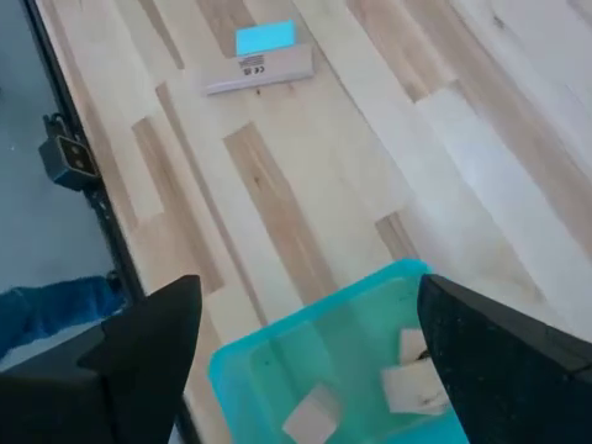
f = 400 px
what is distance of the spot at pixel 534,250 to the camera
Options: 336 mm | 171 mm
336 mm
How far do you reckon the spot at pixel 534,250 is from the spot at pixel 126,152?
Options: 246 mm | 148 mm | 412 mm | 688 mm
412 mm
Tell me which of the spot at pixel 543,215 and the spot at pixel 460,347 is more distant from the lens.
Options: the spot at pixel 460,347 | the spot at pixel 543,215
the spot at pixel 543,215
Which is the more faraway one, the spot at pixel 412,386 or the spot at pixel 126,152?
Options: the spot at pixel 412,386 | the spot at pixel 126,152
the spot at pixel 126,152
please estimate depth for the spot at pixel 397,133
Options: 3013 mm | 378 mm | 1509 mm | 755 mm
378 mm
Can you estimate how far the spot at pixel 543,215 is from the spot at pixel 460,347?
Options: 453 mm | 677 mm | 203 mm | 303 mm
303 mm
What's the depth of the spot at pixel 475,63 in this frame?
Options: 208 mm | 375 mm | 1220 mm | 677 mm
375 mm
